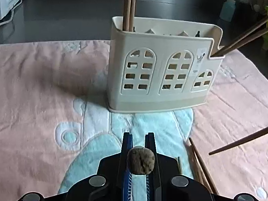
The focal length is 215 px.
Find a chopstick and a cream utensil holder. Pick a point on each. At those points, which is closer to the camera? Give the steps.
Chopstick: pixel (140, 161), depth ≈ 9.2 cm
Cream utensil holder: pixel (162, 76), depth ≈ 32.8 cm
Comparison: 9.2 < 32.8
Closer to the camera: chopstick
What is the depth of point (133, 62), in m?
0.30
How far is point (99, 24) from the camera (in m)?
0.67
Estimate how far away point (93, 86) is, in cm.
39.7
